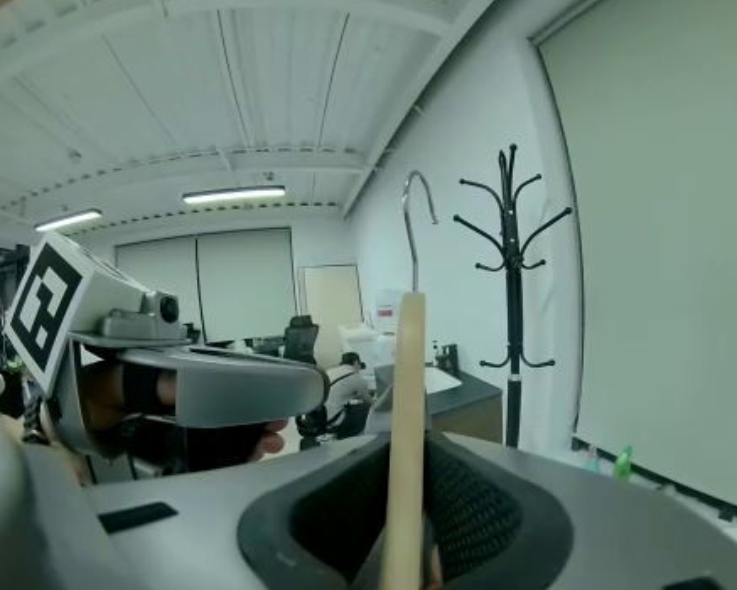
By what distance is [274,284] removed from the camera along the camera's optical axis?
4789 mm

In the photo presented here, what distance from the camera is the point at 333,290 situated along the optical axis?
436.7cm

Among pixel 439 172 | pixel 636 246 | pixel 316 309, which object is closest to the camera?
pixel 636 246

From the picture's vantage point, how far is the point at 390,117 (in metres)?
1.836

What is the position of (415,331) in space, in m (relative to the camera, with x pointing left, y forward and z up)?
(-0.021, 0.114, -0.017)

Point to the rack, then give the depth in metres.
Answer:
[513,270], 0.734 metres

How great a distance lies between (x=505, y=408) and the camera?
3.860ft

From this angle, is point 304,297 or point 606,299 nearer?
point 606,299

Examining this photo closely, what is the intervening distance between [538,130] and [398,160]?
1.629m

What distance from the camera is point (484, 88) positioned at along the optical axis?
1.060 metres

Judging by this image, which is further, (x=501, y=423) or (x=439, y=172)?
(x=439, y=172)

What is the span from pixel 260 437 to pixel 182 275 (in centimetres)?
556.7

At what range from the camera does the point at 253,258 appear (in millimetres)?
4704

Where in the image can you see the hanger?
(408, 432)

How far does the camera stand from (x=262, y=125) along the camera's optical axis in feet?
6.964

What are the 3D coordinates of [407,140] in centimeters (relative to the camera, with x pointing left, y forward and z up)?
(-31.0, 205.6, 137.4)

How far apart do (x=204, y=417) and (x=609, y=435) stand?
1.349 meters

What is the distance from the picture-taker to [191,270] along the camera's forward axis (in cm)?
449.0

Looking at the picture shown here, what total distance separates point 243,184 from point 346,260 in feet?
7.138
